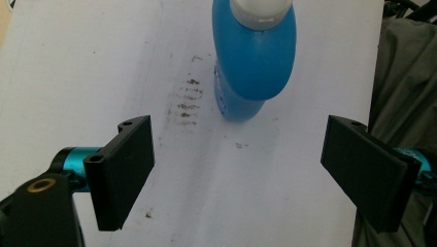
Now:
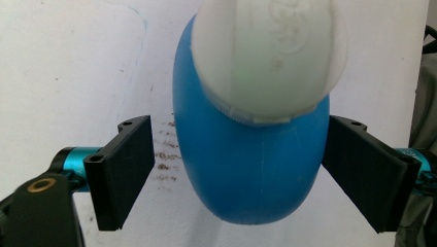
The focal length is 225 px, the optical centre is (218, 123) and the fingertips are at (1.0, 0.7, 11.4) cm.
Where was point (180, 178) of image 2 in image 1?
[199, 122]
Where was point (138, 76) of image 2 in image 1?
[159, 46]
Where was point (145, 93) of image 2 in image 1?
[166, 59]
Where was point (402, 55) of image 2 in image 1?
[367, 18]
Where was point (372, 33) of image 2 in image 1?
[343, 2]
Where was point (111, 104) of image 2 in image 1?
[140, 69]
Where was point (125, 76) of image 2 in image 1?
[149, 47]
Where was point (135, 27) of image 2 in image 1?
[153, 7]
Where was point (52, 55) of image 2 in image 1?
[88, 33]
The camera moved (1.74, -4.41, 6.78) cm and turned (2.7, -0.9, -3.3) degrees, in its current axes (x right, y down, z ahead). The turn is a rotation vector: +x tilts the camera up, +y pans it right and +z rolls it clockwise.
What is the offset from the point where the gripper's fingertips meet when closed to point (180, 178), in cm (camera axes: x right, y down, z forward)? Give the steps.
In image 1: (199, 122)
Lens distortion: small
Corrected for the turn = (199, 122) rotated by (-2.7, 0.9, 3.3) degrees = (202, 132)
Disparity in y = 132 − 178 = -46 px
Pixels from centre = 132 − 123 = 9 px
Depth = (focal length × move down − pixels from centre × move ahead) ÷ disparity = (225 × (-4.41) − 9 × 6.78) ÷ (-46) = (-992.25 − 61.02) ÷ (-46) = -1053.27 ÷ (-46) = 22.9 cm
Right of the camera = (x − centre x) × depth ÷ focal length = (180 − 218) × 22.9 ÷ 225 = -3.9 cm
Down from the camera = (y − centre y) × depth ÷ focal length = (178 − 123) × 22.9 ÷ 225 = 5.6 cm
From the fingertips = (right, down, depth) − fingertips = (-3.9, 5.6, 22.9) − (1.0, 0.7, 11.4) = (-4.9, 4.9, 11.5) cm
Between the fingers? no
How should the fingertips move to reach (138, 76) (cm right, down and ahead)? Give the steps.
In image 1: (159, 46)
Lens distortion: small
Corrected for the turn = (159, 46) rotated by (-2.7, 0.9, 3.3) degrees = (168, 55)
Disparity in x = 168 − 138 = 30 px
Pixels from centre = 168 − 218 = -50 px
Depth = (focal length × move right − pixels from centre × move ahead) ÷ disparity = (225 × 1.74 − (-50) × 6.78) ÷ 30 = (391.5 − (-339)) ÷ 30 = 730.5 ÷ 30 = 24.4 cm
Right of the camera = (x − centre x) × depth ÷ focal length = (138 − 218) × 24.4 ÷ 225 = -8.7 cm
Down from the camera = (y − centre y) × depth ÷ focal length = (76 − 123) × 24.4 ÷ 225 = -5.1 cm
From the fingertips = (right, down, depth) − fingertips = (-8.7, -5.1, 24.4) − (1.0, 0.7, 11.4) = (-9.7, -5.8, 13.0) cm
Between the fingers? no
